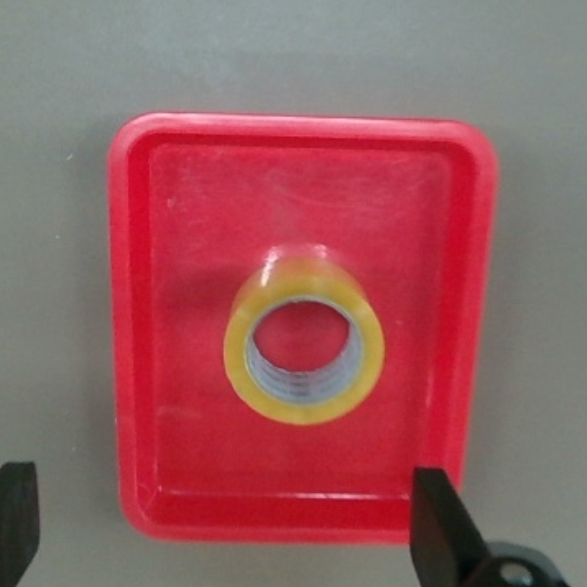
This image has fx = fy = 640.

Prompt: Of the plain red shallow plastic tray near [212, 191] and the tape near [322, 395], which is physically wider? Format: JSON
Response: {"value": "plain red shallow plastic tray"}

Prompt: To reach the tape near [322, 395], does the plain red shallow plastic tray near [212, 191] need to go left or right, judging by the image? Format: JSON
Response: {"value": "right"}

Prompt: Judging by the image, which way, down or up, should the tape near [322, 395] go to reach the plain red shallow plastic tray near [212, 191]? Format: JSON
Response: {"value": "up"}

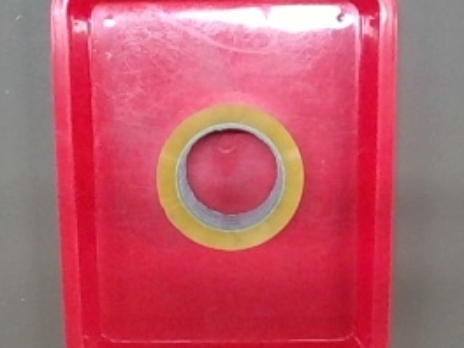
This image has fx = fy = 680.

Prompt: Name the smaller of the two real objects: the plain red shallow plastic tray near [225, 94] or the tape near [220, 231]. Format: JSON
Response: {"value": "tape"}

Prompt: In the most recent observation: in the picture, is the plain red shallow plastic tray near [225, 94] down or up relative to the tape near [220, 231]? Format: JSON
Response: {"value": "up"}

